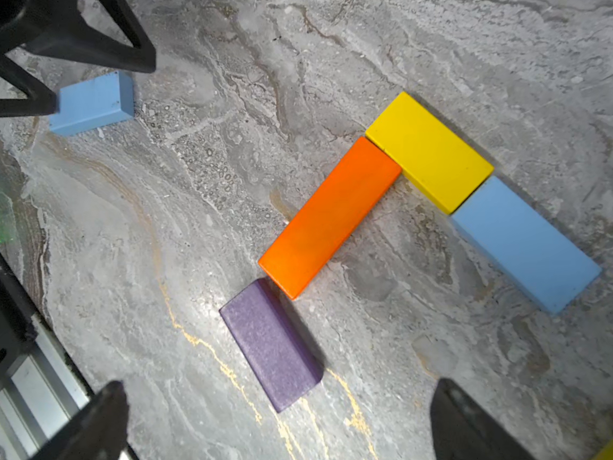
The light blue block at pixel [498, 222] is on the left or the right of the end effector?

right

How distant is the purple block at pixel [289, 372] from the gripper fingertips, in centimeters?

about 10.2 centimeters

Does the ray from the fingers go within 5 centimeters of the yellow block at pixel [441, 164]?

nope

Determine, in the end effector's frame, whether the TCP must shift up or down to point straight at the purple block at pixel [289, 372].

down

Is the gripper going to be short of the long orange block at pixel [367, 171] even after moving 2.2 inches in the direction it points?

yep

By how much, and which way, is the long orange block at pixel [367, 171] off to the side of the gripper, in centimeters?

4.5 centimeters to the right

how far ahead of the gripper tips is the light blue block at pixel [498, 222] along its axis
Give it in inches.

about 3.6 inches

